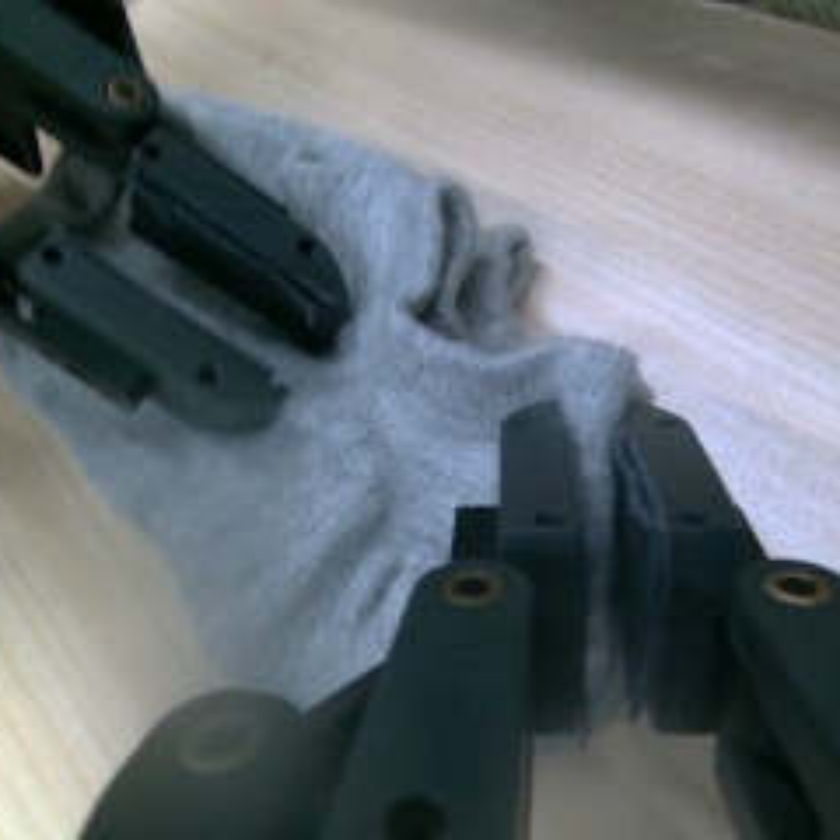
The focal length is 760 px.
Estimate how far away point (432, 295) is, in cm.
11.3
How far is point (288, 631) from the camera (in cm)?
10.1
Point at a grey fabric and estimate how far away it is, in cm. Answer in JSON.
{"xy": [295, 516], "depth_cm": 10.5}
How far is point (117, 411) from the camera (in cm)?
14.0
